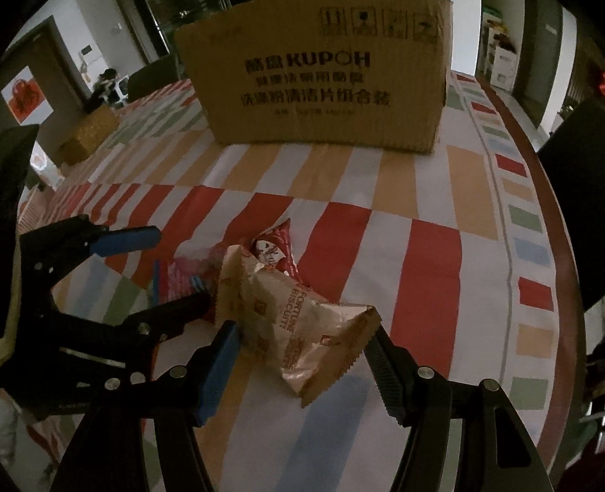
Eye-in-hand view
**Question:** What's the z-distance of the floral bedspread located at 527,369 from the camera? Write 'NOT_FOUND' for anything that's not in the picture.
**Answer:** NOT_FOUND

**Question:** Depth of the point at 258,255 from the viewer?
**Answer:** About 15.2 cm.

